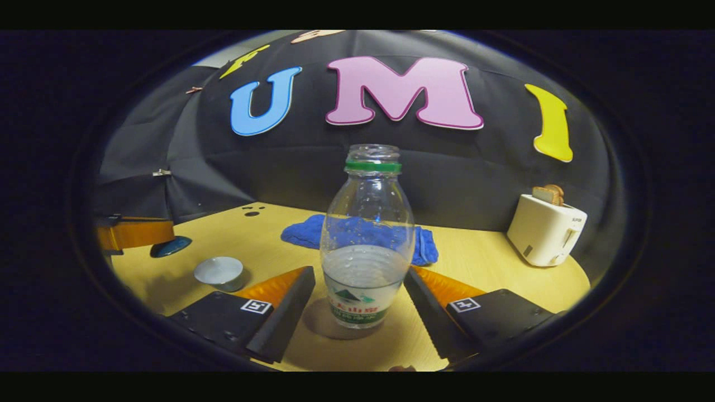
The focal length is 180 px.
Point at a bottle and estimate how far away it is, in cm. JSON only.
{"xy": [368, 225], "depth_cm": 11.1}
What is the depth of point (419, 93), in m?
0.330
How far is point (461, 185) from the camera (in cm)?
42.2
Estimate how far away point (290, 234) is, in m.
0.425
